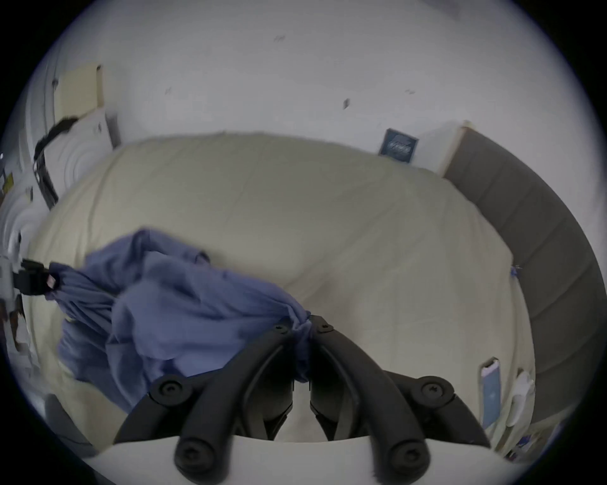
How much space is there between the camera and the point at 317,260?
0.269m

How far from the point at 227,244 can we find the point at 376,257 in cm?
24.5

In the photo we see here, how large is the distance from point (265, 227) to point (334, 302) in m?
0.169

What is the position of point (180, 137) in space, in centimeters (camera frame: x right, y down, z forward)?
(-60.9, -51.8, 64.7)

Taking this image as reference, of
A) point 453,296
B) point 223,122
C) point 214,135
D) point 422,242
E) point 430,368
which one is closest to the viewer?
point 430,368

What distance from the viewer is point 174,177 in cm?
38.6

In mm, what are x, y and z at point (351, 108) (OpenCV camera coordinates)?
(216, -610, 651)

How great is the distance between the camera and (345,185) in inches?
16.96

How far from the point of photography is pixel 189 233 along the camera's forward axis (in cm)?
27.2

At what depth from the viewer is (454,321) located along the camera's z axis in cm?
21.3

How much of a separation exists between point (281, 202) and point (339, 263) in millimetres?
171

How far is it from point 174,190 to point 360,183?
477 mm

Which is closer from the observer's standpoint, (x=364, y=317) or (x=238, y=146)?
(x=364, y=317)

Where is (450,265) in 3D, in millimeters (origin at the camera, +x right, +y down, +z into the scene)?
(299, 47, 287)

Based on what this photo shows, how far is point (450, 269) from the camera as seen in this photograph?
280 millimetres

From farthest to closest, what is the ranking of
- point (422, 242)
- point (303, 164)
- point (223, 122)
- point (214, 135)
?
point (223, 122) → point (214, 135) → point (303, 164) → point (422, 242)

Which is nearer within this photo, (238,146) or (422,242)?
(422,242)

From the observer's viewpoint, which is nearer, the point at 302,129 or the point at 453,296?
the point at 453,296

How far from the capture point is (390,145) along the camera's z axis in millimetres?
744

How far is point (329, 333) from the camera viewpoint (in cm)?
8.5

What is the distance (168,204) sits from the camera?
0.314m

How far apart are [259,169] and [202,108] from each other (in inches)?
27.57

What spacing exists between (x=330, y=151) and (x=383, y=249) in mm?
480
